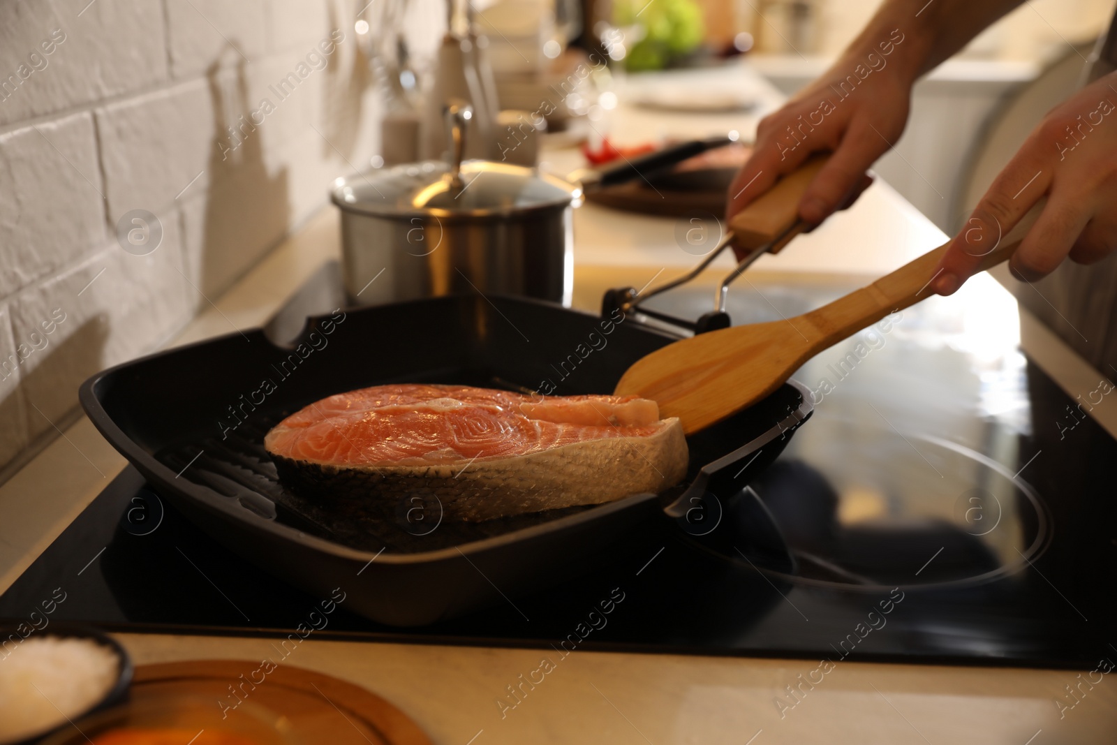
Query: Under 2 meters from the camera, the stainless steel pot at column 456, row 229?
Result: yes
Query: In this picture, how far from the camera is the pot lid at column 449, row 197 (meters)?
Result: Maybe 0.803 meters.
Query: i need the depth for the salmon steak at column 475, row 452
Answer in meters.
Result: The depth is 0.604 meters.
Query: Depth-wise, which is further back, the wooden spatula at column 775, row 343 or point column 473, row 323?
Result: Point column 473, row 323 is the farther one.
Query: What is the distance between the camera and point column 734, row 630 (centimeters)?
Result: About 55.9 centimeters.
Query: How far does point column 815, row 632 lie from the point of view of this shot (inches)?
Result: Depth: 22.0 inches.
